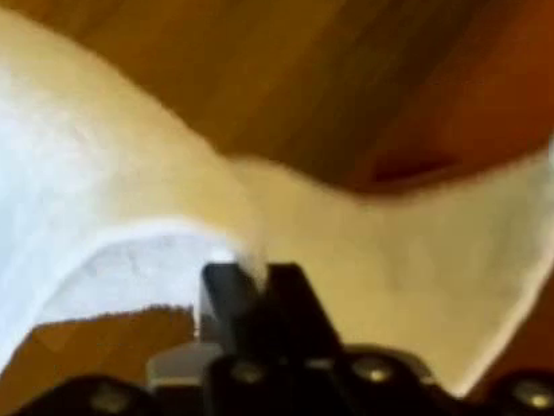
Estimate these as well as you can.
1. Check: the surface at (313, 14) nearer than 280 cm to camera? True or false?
True.
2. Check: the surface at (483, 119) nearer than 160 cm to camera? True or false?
True.
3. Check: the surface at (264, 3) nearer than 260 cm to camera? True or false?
True.
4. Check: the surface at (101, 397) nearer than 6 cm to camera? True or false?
False.
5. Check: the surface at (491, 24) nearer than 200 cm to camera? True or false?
True.
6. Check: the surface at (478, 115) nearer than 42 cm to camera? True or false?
False.
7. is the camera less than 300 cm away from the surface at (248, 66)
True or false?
True.
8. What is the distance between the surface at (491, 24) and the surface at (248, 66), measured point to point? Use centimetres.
42.1
